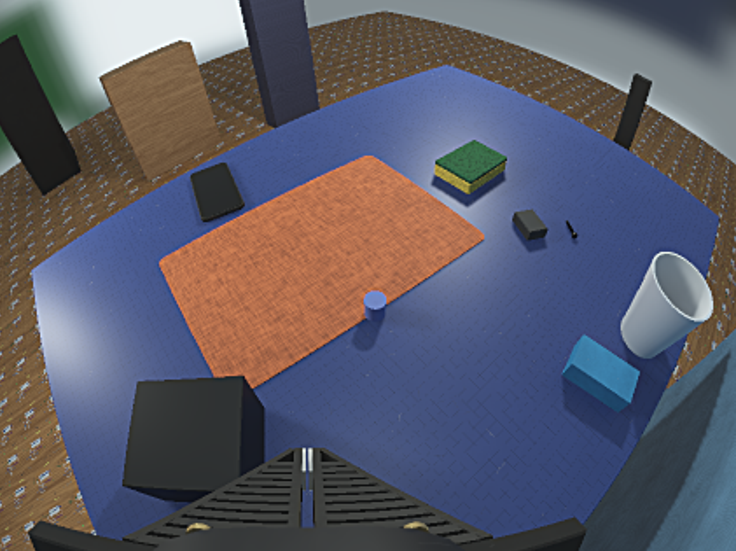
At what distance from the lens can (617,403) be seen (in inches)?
12.93

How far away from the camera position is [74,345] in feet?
1.26

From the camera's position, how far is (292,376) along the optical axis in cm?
36.9

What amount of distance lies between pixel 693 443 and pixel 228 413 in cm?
78.0

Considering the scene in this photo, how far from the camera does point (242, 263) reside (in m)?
0.47

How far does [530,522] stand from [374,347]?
234mm

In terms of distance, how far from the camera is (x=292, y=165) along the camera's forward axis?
1.989 ft

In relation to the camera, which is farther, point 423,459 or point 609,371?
point 609,371

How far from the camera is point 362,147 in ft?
2.08

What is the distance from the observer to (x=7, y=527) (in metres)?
0.81

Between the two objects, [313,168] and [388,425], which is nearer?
[388,425]

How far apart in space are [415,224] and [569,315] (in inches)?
8.98

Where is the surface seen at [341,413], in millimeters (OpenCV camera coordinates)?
(-22, 130, 345)

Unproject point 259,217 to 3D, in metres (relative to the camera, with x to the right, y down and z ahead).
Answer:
(-0.151, -0.083, 0.521)

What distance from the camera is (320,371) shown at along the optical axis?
37.3 centimetres

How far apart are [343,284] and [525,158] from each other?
16.39 inches

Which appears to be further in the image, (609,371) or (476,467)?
(609,371)
